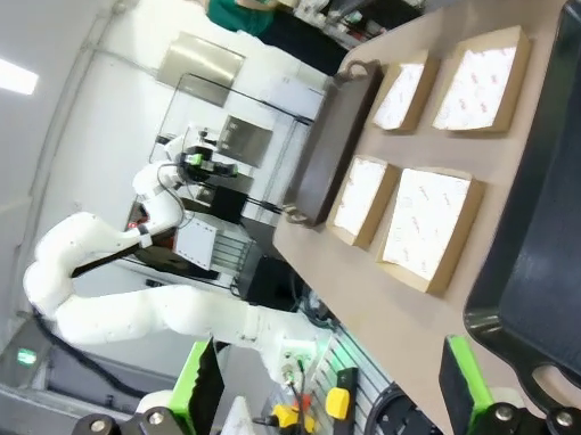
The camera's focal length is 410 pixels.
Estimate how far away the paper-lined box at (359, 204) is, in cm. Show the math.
Real size ≈ 14.6 cm
Edges: (344, 241), (379, 160)
Size in pixels = √((379 − 344)² + (241 − 160)²) = 88 px
Depth = focal length × real size / size in pixels = 410 × 14.6 / 88 = 68.0 cm
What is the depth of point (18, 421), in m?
2.421
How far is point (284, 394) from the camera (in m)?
1.018
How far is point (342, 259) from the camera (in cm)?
73.0
